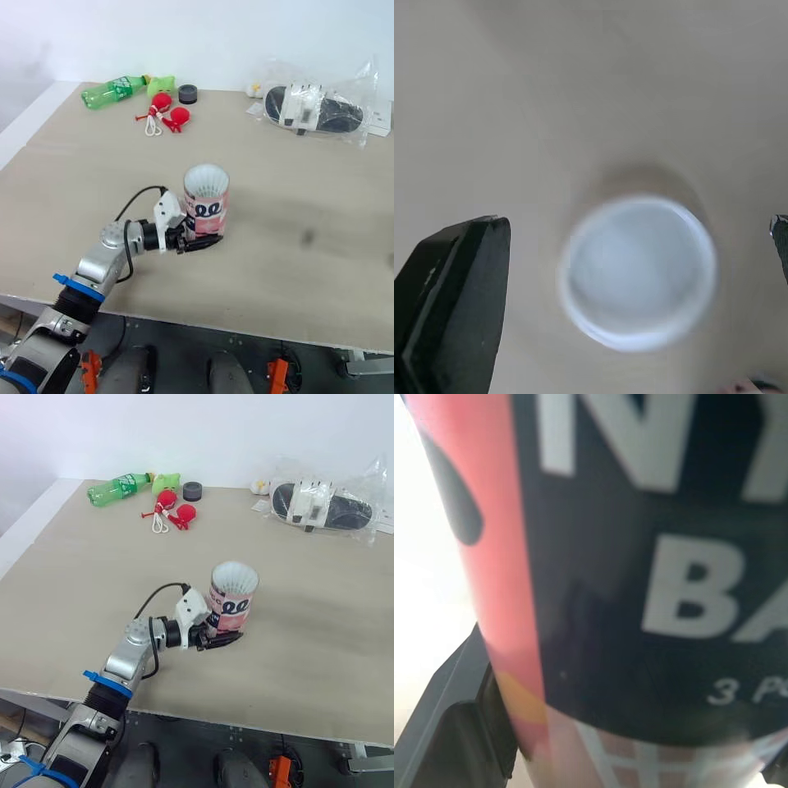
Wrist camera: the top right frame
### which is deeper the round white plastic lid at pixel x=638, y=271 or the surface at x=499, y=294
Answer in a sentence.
Of the round white plastic lid at pixel x=638, y=271 and the surface at x=499, y=294, the more distant from the viewpoint is the round white plastic lid at pixel x=638, y=271.

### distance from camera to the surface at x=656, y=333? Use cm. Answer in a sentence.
Measured from the camera, the surface at x=656, y=333 is 15.9 cm away.

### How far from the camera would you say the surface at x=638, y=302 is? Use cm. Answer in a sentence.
Seen from the camera, the surface at x=638, y=302 lies at a depth of 15.6 cm.

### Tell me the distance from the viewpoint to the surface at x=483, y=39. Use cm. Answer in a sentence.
The distance from the camera to the surface at x=483, y=39 is 13.2 cm.

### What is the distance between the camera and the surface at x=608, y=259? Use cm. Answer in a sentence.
The distance from the camera to the surface at x=608, y=259 is 15.3 cm.

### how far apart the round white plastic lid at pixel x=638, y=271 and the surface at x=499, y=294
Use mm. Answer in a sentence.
As the crow flies, the round white plastic lid at pixel x=638, y=271 to the surface at x=499, y=294 is 76 mm.

